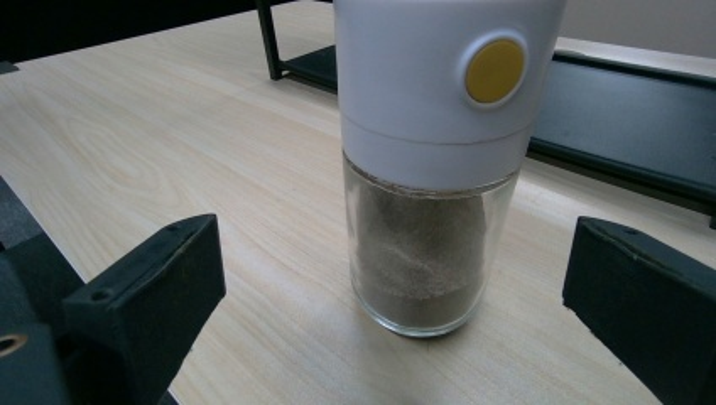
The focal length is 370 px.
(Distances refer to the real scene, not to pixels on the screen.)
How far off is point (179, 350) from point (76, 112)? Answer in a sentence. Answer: Taking depth into account, point (76, 112) and point (179, 350) are 34 centimetres apart.
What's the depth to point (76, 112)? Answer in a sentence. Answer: Looking through the camera, point (76, 112) is about 32 centimetres away.
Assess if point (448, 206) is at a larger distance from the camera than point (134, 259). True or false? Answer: true
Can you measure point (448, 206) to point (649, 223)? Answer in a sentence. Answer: Taking depth into account, point (448, 206) and point (649, 223) are 17 centimetres apart.
